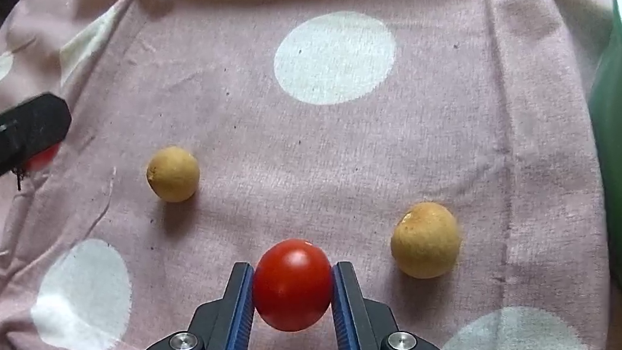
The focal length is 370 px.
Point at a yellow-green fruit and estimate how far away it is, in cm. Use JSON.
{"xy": [426, 239], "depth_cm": 12.0}
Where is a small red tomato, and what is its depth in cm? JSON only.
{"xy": [294, 274], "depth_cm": 10.9}
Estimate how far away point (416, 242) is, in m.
0.121
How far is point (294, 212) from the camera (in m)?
0.160
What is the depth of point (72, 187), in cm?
19.4
